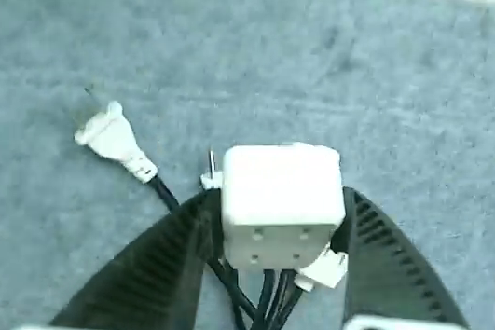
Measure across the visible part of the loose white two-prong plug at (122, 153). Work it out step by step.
Actual size ≈ 4.0 cm
Endpoints: (93, 117), (146, 183)
Size in pixels = √((146 − 93)² + (183 − 117)²) = 85 px
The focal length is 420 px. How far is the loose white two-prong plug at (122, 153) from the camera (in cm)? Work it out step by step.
Depth = focal length × actual size / size in pixels = 420 × 4.0 / 85 = 19.8 cm
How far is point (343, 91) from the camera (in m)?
0.24
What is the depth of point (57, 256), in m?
0.20
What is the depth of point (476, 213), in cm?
28.2
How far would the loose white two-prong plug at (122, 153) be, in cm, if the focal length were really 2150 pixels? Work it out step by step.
Depth = focal length × actual size / size in pixels = 2150 × 4.0 / 85 = 101.2 cm
